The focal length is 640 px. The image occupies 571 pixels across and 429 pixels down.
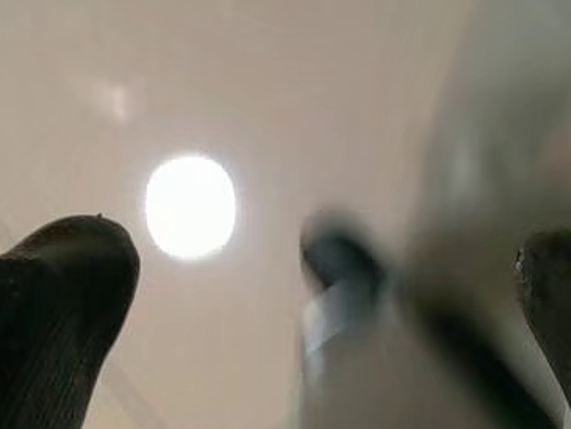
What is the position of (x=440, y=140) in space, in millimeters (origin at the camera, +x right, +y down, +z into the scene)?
(150, -71, 616)

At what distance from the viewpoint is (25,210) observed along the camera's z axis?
64.3 cm

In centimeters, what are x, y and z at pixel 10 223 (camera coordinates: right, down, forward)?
(-28.0, 0.9, 64.7)

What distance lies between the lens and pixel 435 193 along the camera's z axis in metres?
0.61

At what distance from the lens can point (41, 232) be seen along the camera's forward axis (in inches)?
3.59

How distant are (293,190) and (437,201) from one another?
139mm

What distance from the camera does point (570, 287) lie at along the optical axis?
0.09 m

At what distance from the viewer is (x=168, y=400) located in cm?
65.3

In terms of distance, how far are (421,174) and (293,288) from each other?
166 mm

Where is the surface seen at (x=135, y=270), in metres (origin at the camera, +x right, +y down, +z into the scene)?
(-0.024, 0.009, 0.102)

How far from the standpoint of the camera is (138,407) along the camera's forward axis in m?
0.66

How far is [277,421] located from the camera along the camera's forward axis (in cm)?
63.7

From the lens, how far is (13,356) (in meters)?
0.07

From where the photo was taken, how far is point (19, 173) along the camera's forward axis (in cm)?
64.0
